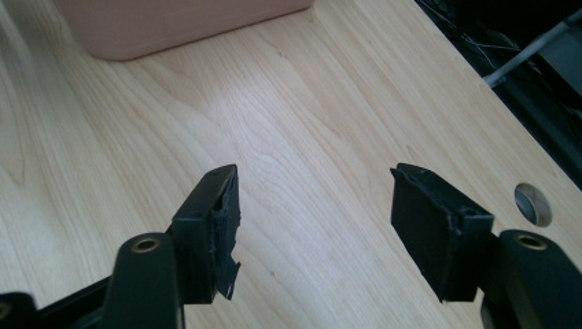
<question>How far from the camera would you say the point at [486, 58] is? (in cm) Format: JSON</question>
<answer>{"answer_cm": 160.4}</answer>
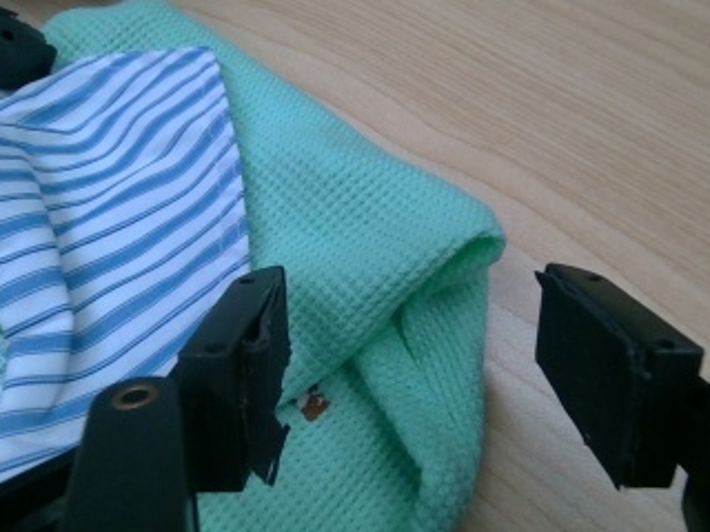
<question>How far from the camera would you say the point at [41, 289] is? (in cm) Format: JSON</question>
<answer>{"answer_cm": 10.1}</answer>
